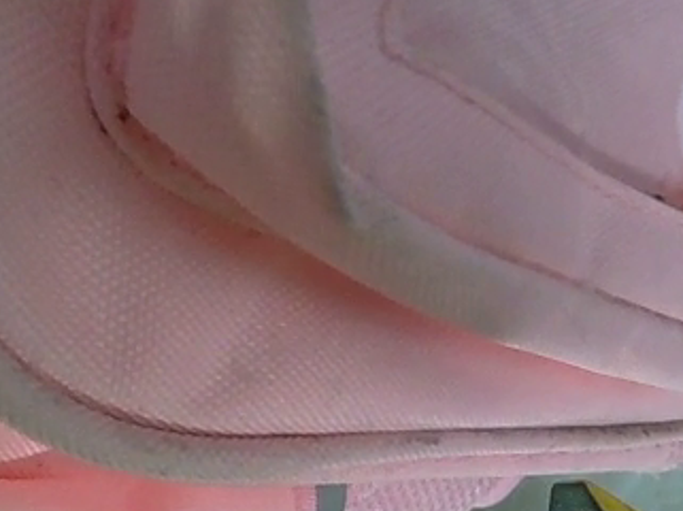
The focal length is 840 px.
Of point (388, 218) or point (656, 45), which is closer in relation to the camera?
point (388, 218)

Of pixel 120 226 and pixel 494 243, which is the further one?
pixel 494 243

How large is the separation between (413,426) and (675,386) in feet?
0.158

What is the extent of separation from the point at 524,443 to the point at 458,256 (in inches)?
1.83

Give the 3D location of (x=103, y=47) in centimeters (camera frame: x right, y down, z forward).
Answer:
(-2.1, -1.8, 7.5)

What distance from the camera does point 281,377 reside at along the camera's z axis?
0.091 metres

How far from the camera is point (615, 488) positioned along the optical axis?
1.525 ft

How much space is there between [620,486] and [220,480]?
1.398ft

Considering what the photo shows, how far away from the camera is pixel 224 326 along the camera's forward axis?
8.5cm

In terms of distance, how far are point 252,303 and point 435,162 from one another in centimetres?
2.6

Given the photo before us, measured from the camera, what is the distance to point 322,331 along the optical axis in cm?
9.3

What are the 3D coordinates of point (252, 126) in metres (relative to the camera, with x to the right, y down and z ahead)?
(-0.008, -0.012, 0.078)

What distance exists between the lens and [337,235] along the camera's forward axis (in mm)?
85

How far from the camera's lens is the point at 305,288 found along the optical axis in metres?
0.091

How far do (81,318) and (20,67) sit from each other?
0.023 meters

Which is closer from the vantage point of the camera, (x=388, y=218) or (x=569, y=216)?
(x=388, y=218)

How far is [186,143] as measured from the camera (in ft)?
0.259

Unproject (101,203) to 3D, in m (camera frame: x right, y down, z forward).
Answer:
(-0.022, -0.005, 0.077)

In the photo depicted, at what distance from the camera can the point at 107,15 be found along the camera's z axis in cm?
7.5

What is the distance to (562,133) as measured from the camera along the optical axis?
0.108 meters

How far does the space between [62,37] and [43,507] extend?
0.216 ft
